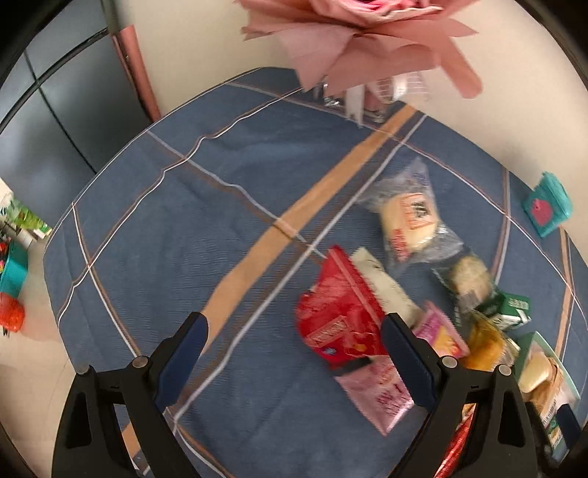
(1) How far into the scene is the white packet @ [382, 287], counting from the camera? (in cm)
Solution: about 17.6 cm
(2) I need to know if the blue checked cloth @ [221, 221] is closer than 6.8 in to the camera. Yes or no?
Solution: no
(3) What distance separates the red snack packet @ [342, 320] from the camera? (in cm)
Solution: about 12.6 cm
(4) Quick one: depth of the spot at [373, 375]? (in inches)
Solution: about 5.4 in
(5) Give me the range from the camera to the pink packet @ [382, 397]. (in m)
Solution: about 0.127 m
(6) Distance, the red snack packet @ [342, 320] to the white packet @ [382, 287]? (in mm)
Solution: about 68 mm
